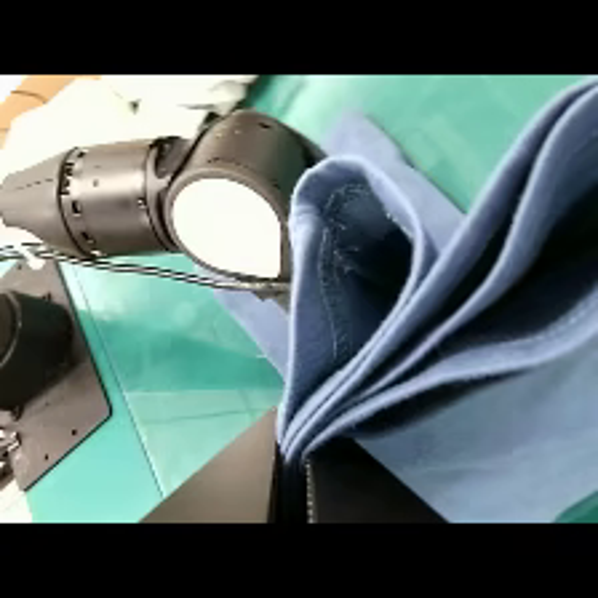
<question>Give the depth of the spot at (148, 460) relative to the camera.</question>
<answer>0.604 meters</answer>
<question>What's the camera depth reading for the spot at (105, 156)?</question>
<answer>0.374 meters</answer>
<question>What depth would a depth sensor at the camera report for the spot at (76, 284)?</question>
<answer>0.718 meters</answer>
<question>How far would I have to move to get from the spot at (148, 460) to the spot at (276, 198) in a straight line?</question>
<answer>0.374 meters</answer>
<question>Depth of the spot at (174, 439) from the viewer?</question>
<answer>0.589 meters</answer>
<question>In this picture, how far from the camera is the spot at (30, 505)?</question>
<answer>0.697 meters</answer>
